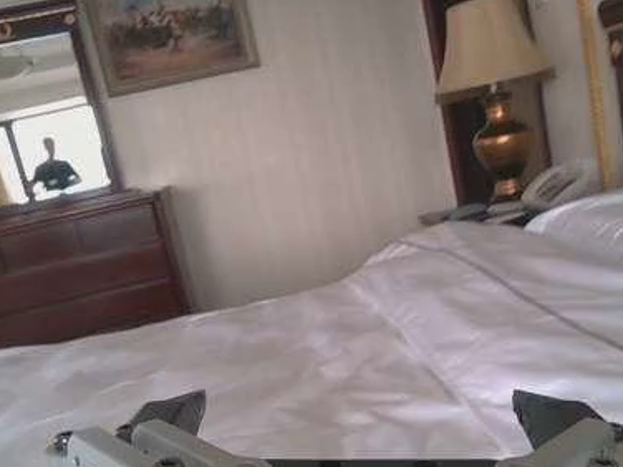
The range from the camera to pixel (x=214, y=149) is 11.6 feet.
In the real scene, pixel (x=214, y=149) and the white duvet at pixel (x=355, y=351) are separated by 8.5 feet, point to point.
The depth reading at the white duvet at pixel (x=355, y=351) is 3.6 feet.
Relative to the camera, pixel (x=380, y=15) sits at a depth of 11.7 feet.
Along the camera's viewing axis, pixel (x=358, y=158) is 12.0 feet out.
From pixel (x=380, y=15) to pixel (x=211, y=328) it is 8.5 feet.
